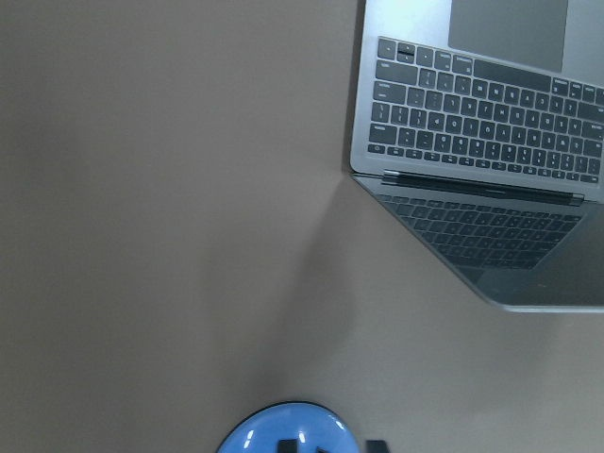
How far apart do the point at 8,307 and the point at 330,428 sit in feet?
0.917

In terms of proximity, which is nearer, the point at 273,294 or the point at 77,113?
the point at 77,113

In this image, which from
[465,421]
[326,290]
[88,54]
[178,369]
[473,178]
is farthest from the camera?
[465,421]

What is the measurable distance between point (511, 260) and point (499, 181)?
196 millimetres

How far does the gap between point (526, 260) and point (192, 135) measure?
25.8 cm

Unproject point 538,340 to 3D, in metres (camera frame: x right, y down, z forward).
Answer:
(0.254, 0.120, 0.471)

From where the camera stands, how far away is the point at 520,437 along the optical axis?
0.474 meters

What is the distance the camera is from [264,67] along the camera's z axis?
36.6cm

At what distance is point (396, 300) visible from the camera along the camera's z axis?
0.418 metres

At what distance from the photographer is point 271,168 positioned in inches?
14.70

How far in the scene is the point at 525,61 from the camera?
43.2 cm

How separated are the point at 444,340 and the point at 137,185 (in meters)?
0.321

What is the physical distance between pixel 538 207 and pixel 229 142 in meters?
0.284

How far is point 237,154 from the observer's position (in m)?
0.364

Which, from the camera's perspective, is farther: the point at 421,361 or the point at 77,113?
the point at 421,361

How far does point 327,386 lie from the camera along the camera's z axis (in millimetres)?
402

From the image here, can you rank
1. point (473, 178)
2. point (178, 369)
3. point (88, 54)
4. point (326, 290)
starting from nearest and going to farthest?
1. point (88, 54)
2. point (178, 369)
3. point (326, 290)
4. point (473, 178)

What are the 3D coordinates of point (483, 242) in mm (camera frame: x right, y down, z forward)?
(117, 8, 284)

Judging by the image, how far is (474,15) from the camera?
412mm

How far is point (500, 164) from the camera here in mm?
430

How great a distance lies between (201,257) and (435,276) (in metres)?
0.224

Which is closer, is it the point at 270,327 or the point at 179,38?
the point at 179,38

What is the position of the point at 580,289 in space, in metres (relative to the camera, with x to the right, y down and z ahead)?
(0.152, 0.033, 0.239)
